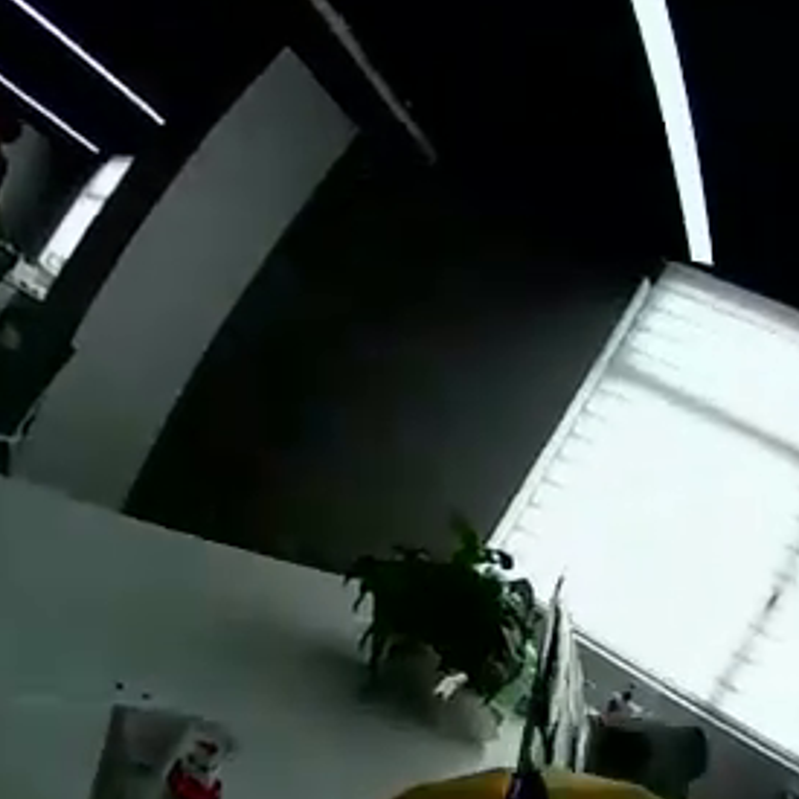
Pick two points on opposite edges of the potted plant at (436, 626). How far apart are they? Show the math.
Actual size ≈ 33.2 cm
Opposite edges: (401, 686), (484, 546)
Apparent size = √((484 - 401)² + (686 - 546)²) = 163 px
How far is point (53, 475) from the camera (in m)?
2.40
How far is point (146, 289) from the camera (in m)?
2.42
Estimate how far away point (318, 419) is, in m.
3.25
